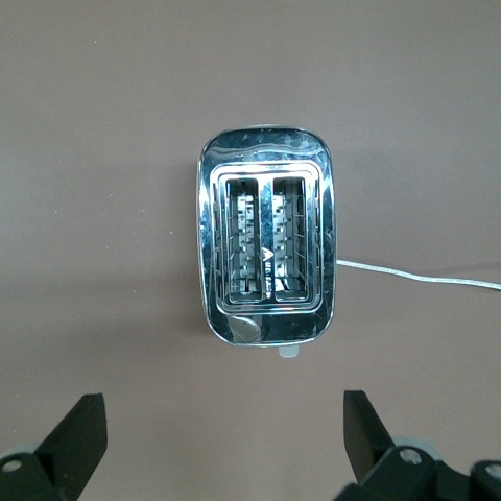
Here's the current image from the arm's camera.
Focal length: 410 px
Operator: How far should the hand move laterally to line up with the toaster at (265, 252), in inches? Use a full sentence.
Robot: Laterally, the toaster at (265, 252) lies away from the gripper tips by 1.1 in right.
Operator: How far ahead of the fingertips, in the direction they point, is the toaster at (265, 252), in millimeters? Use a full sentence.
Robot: For the fingertips to be even with the toaster at (265, 252), the arm must advance 294 mm.
